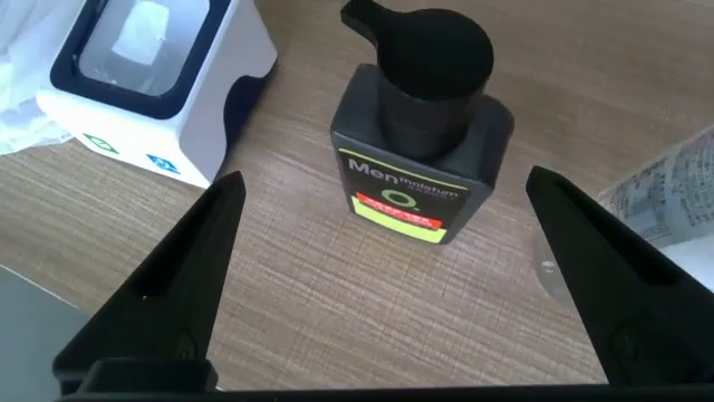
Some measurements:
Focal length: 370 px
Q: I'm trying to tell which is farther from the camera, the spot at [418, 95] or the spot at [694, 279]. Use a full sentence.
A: Comparing the spot at [418, 95] with the spot at [694, 279], the object at greater depth is the spot at [418, 95].
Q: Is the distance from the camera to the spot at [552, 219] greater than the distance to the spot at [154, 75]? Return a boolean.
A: False
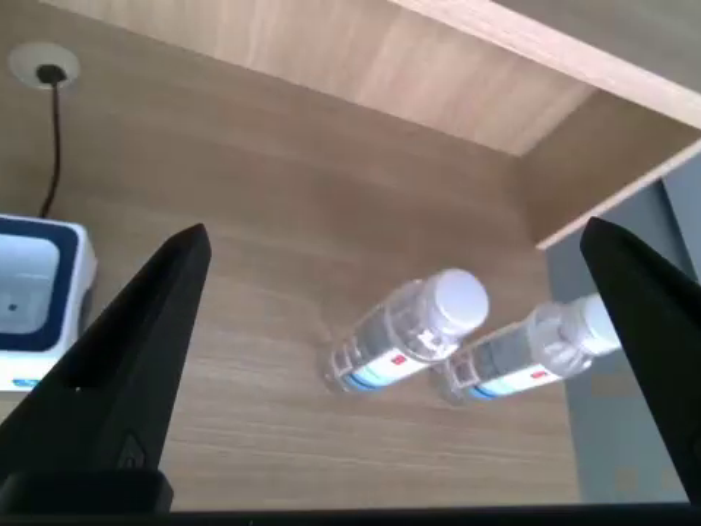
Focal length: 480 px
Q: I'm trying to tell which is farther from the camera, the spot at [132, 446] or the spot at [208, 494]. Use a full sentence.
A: Comparing the spot at [132, 446] with the spot at [208, 494], the object at greater depth is the spot at [208, 494].
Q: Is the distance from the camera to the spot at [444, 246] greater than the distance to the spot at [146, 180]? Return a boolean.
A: True
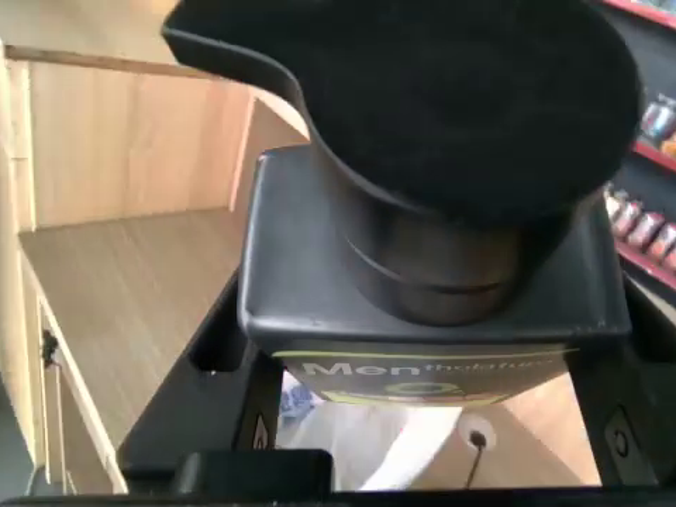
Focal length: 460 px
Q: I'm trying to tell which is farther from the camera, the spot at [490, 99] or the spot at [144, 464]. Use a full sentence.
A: Comparing the spot at [490, 99] with the spot at [144, 464], the object at greater depth is the spot at [144, 464].
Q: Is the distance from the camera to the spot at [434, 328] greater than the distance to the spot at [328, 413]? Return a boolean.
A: False
